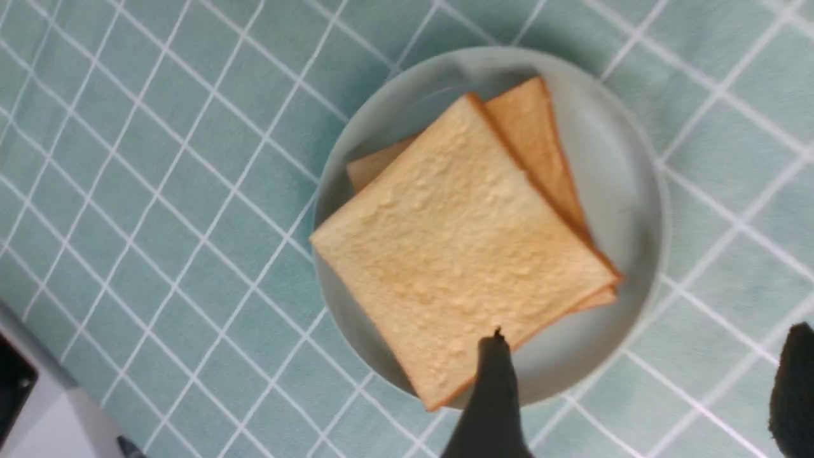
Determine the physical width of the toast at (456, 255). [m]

0.108

